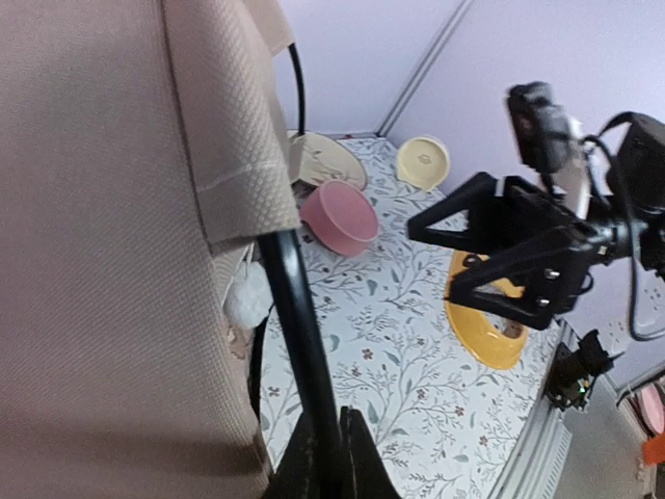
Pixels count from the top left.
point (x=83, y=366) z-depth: 0.074 m
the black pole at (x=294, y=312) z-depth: 0.057 m
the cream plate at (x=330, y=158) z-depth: 0.728 m
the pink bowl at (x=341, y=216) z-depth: 0.540 m
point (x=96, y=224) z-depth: 0.066 m
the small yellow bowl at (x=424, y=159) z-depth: 0.815 m
